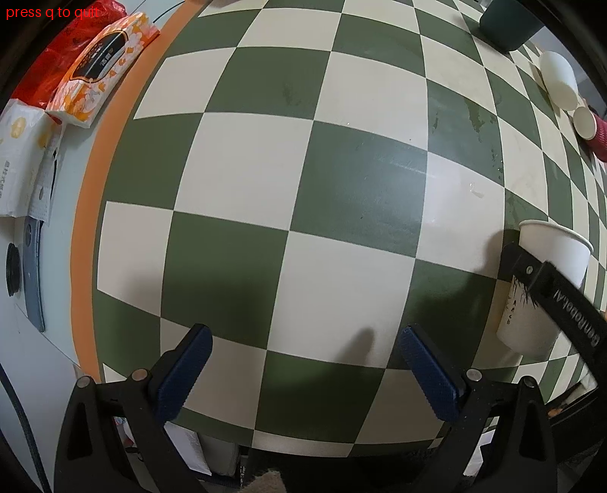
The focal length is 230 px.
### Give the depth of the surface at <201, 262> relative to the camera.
13.4 centimetres

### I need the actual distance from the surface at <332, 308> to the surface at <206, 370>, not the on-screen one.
9.7 centimetres

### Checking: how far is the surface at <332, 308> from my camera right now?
13.4 centimetres

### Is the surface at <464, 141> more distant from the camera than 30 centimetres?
No

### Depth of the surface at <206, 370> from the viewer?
13.6 centimetres

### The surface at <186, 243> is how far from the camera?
13.4 centimetres

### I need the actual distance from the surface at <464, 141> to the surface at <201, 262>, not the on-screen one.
20.5 centimetres

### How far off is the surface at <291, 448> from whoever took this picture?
13.8 centimetres

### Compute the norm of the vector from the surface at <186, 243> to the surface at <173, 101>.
11.7 centimetres

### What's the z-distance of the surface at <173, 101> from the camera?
13.0 centimetres

